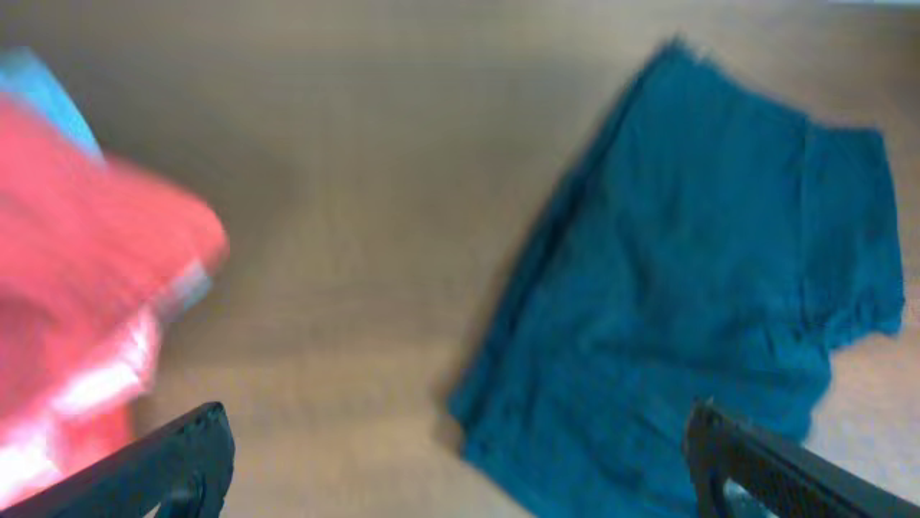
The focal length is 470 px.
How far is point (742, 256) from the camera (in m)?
0.430
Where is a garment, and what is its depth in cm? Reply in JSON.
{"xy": [707, 271], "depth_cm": 41.6}
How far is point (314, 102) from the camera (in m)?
0.404
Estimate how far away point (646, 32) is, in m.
0.538
